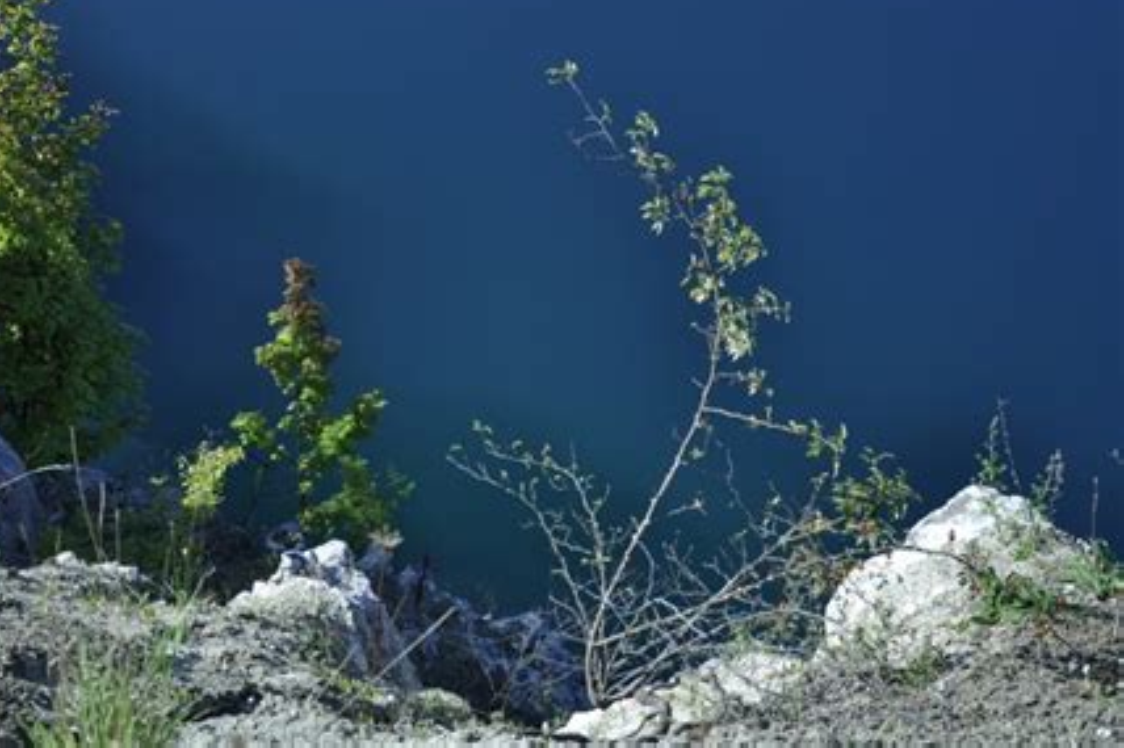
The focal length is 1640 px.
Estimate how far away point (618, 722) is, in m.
4.125
